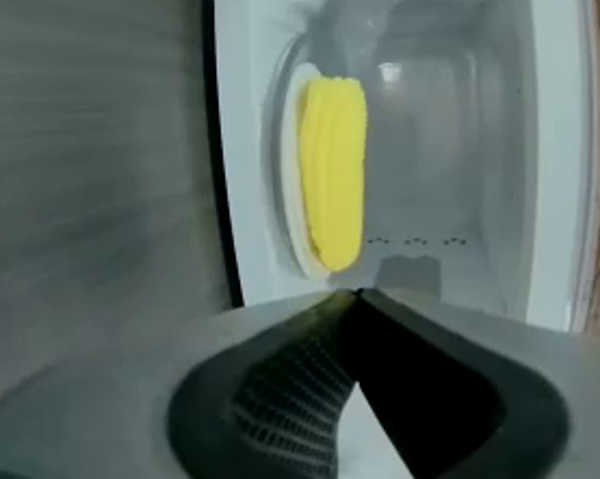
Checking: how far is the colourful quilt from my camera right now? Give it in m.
No colourful quilt in view, so I can't say.
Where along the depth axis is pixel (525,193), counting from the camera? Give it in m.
0.175 m.
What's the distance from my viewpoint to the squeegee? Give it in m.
No squeegee in view, so I can't say.
